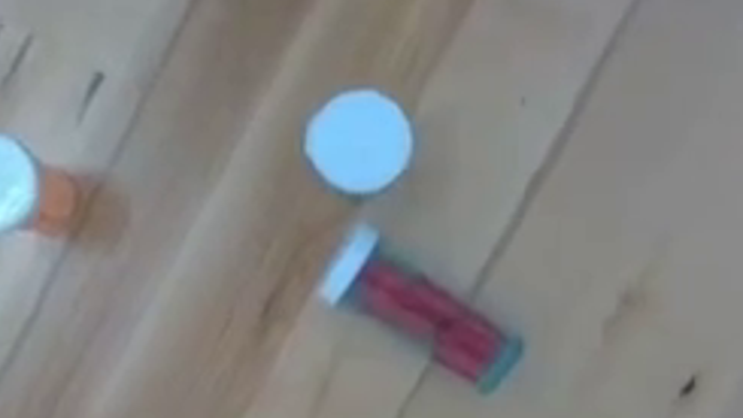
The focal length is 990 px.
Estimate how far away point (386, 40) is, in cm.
31.3
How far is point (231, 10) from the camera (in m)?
0.315
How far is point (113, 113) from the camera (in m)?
0.319
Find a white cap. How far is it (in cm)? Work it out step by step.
Position in the image: (359, 128)
Edge pixels: (324, 106), (395, 176)
Size in the image = sqrt((395 - 324)**2 + (176 - 106)**2) = 100 px
Actual size ~ 2.6 cm
Distance = focal length * actual size / size in the image = 990 * 2.6 / 100 = 25.7 cm
